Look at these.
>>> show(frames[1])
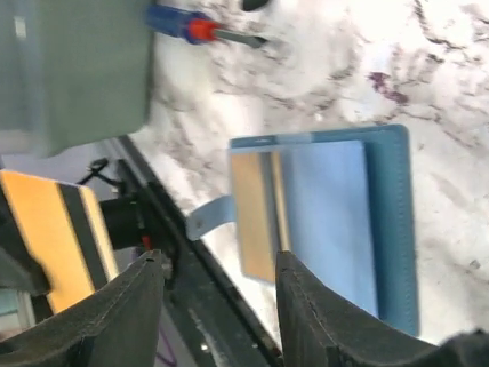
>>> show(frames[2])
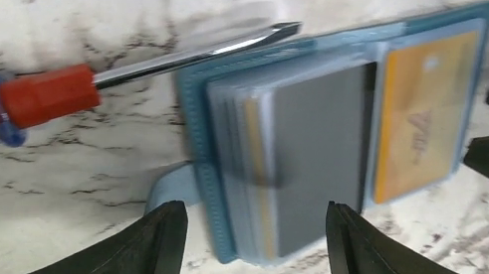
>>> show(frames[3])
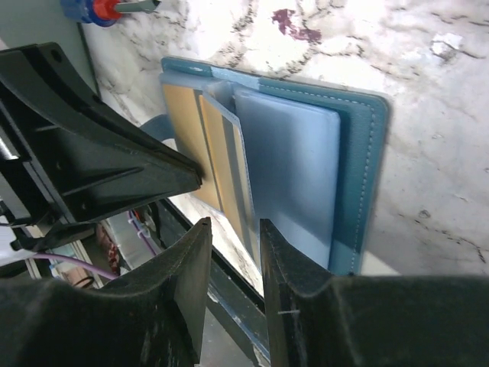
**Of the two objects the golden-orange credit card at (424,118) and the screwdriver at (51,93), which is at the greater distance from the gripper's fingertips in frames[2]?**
The golden-orange credit card.

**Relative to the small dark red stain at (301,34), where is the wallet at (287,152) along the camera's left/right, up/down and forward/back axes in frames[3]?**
Left: 0.003 meters, down: 0.044 meters, forward: 0.021 meters.

